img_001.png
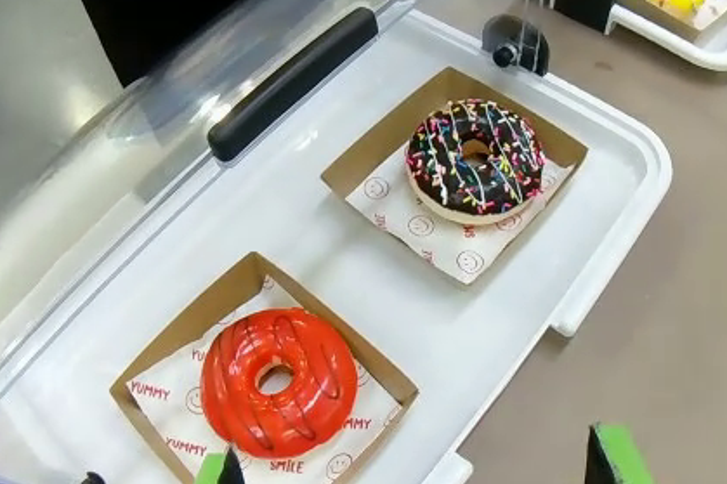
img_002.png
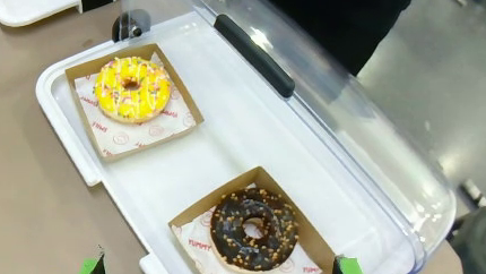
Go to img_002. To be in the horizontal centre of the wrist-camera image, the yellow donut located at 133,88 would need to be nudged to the right.
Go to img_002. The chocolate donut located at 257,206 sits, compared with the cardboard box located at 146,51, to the right in the photo.
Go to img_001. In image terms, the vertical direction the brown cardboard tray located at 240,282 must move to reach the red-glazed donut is down.
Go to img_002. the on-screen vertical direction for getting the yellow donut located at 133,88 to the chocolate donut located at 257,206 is down
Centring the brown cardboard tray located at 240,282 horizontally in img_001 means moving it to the right.
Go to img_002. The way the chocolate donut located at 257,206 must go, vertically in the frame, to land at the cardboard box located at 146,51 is up.
